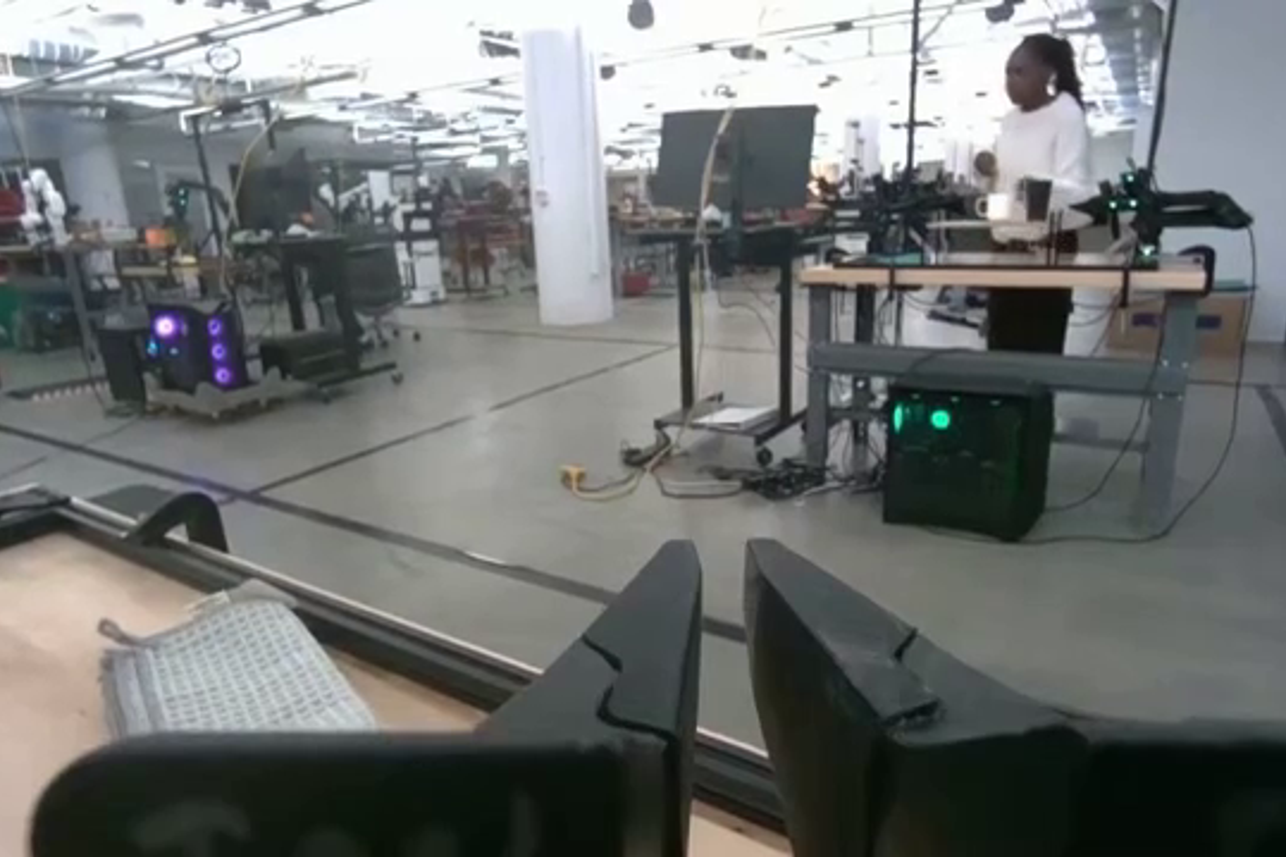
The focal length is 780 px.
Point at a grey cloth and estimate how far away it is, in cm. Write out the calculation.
Location: (237, 671)
Edge pixels: (103, 662), (325, 656)
Apparent span = sqrt((325 - 103)^2 + (662 - 656)^2) = 222 px
Real span ≈ 12.5 cm
Distance from the camera = focal length * real span / apparent span = 780 * 12.5 / 222 = 43.9 cm
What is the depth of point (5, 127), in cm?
446.8
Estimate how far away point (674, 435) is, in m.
3.60
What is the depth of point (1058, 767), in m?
0.04
